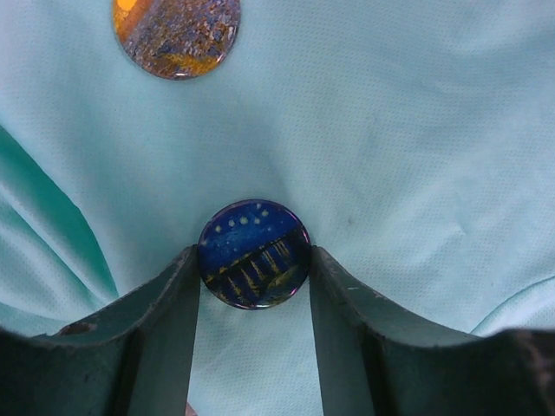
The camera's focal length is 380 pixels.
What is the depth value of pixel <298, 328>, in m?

0.154 m

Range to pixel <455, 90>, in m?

0.142 m

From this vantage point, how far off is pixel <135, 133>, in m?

0.132 m

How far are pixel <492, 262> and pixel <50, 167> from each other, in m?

0.174 m

